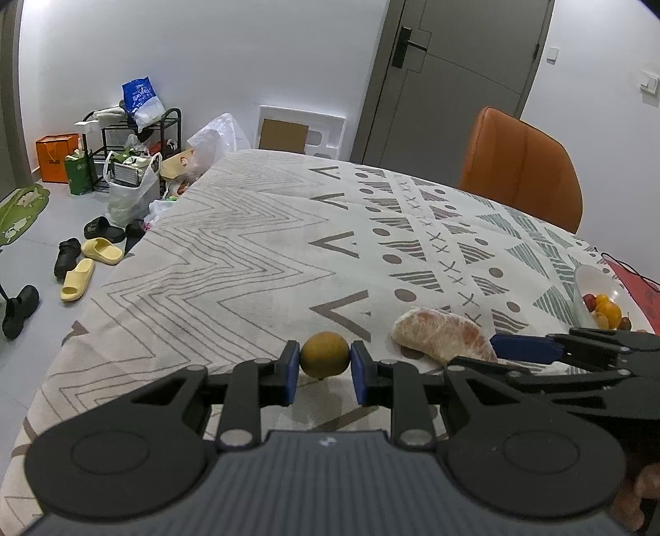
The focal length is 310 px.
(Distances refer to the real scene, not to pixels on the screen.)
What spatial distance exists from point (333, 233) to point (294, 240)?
40mm

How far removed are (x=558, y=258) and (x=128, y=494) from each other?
20.24 inches

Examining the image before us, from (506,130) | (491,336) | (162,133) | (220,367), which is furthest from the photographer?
(162,133)

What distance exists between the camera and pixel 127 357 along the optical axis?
0.506 feet

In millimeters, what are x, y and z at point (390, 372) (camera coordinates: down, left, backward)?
(34, -22, -103)

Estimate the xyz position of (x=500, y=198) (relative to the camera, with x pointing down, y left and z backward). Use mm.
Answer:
(-201, -452, -689)

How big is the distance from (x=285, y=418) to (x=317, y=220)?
0.202 metres

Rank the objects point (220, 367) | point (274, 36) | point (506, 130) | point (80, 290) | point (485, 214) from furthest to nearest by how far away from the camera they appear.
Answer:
point (274, 36)
point (80, 290)
point (506, 130)
point (485, 214)
point (220, 367)

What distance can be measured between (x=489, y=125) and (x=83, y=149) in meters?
2.081

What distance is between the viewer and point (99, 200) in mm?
1465

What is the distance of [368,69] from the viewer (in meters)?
1.288

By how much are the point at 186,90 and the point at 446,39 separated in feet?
4.655

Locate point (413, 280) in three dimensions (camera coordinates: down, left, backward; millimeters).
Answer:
(5, -74, -255)

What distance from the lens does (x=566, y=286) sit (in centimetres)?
31.4

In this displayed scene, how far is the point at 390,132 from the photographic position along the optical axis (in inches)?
59.24

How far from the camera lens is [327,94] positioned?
139.0 centimetres

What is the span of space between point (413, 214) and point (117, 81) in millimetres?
1957

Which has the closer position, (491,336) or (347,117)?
(491,336)

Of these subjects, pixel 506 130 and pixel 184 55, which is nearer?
pixel 506 130

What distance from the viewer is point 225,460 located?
5.0cm

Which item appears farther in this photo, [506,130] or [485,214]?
[506,130]

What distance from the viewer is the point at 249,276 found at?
225mm

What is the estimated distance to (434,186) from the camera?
0.450m
